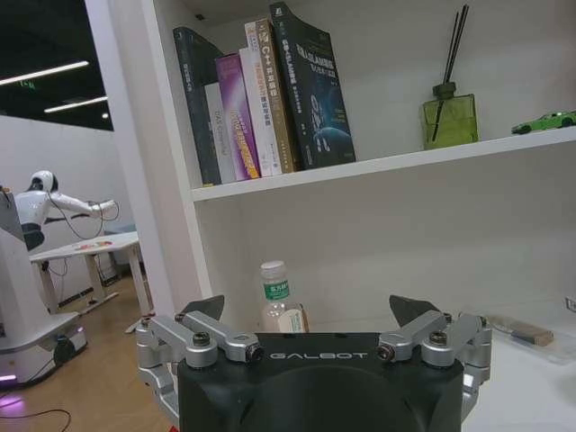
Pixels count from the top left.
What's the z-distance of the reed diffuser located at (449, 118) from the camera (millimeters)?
approximately 668 millimeters
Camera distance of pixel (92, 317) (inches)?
approximately 140.8 inches
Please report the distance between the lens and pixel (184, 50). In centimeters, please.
approximately 56.4 centimeters
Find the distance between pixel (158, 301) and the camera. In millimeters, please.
approximately 740 millimeters
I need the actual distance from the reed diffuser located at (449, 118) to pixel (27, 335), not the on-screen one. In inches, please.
approximately 111.5 inches
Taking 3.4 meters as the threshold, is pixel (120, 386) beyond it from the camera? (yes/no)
no
